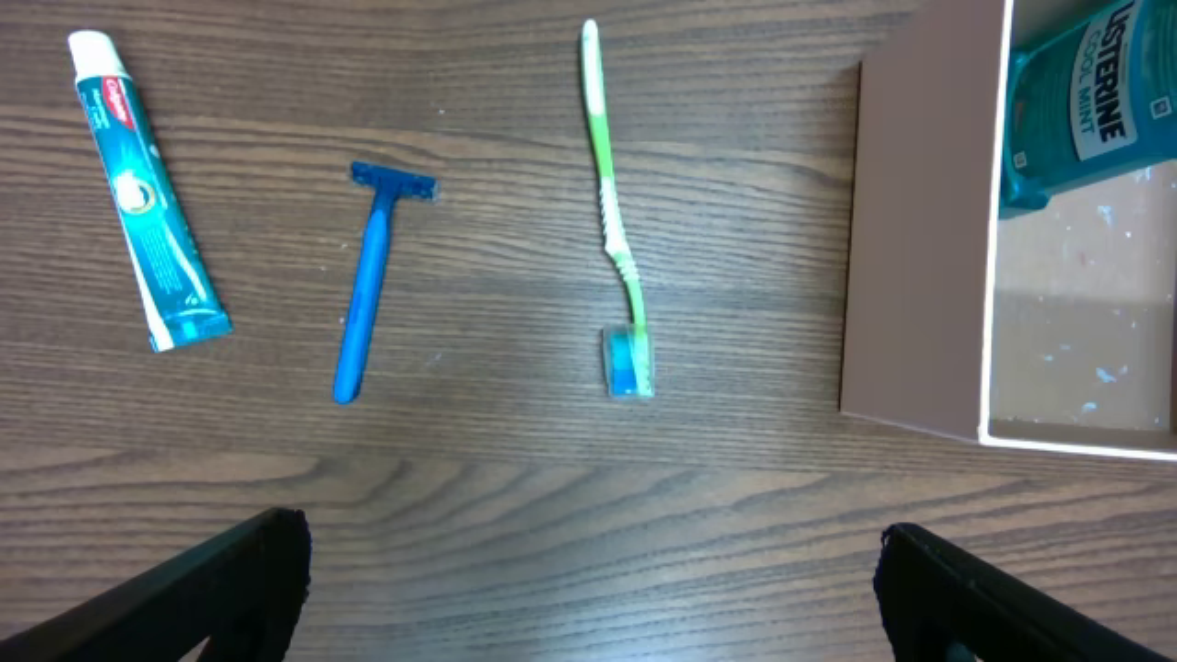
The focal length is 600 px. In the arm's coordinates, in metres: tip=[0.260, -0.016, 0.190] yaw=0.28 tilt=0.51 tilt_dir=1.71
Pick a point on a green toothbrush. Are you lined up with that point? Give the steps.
Green toothbrush: pixel (622, 339)
Where the gripper would land: (556, 419)
Error right in the image: about 0.031 m
Error up in the image: about 0.040 m
Image right, in the arm's axes = (cos(yaw), sin(yaw)) = (cos(0.28), sin(0.28)) = (0.961, 0.276)
Image up, in the arm's axes = (-sin(yaw), cos(yaw)) = (-0.276, 0.961)
Move = error right * image right + error up * image up = 0.031 * (0.961, 0.276) + 0.040 * (-0.276, 0.961) = (0.019, 0.047) m
New position = tip + move = (0.260, -0.016) + (0.019, 0.047) = (0.279, 0.031) m
Length of the move = sqrt(0.019^2 + 0.047^2) = 0.051 m
Lined up (within 0.02 m)? 0.051 >= 0.02, so no
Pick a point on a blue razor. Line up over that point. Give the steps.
Blue razor: pixel (394, 182)
Where the gripper would land: (556, 419)
Error right in the image: about -0.077 m
Error up in the image: about 0.112 m
Image right, in the arm's axes = (cos(yaw), sin(yaw)) = (cos(0.28), sin(0.28)) = (0.961, 0.276)
Image up, in the arm's axes = (-sin(yaw), cos(yaw)) = (-0.276, 0.961)
Move = error right * image right + error up * image up = -0.077 * (0.961, 0.276) + 0.112 * (-0.276, 0.961) = (-0.105, 0.086) m
New position = tip + move = (0.260, -0.016) + (-0.105, 0.086) = (0.155, 0.070) m
Length of the move = sqrt((-0.105)^2 + 0.086^2) = 0.136 m
Already lined up (within 0.02 m)? 0.136 >= 0.02, so no
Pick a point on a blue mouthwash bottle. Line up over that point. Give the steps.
Blue mouthwash bottle: pixel (1093, 81)
Where the gripper would land: (556, 419)
Error right in the image: about 0.204 m
Error up in the image: about 0.139 m
Image right, in the arm's axes = (cos(yaw), sin(yaw)) = (cos(0.28), sin(0.28)) = (0.961, 0.276)
Image up, in the arm's axes = (-sin(yaw), cos(yaw)) = (-0.276, 0.961)
Move = error right * image right + error up * image up = 0.204 * (0.961, 0.276) + 0.139 * (-0.276, 0.961) = (0.158, 0.190) m
New position = tip + move = (0.260, -0.016) + (0.158, 0.190) = (0.418, 0.174) m
Length of the move = sqrt(0.158^2 + 0.190^2) = 0.247 m
Already lined up (within 0.02 m)? 0.247 >= 0.02, so no
